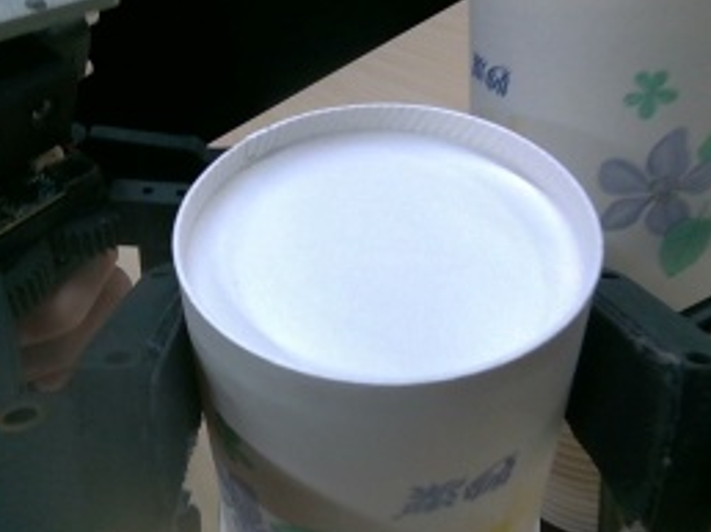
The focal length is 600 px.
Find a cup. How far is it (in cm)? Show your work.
Position in the image: (387, 232)
Opposite edges: (194, 348), (577, 348)
Size in the image = 577 - 194 = 383 px
Real size ≈ 4.6 cm
Depth = focal length · real size / size in the image = 600 · 4.6 / 383 = 7.2 cm
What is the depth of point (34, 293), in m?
0.16
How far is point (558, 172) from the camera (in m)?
0.08
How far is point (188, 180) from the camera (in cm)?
18.8
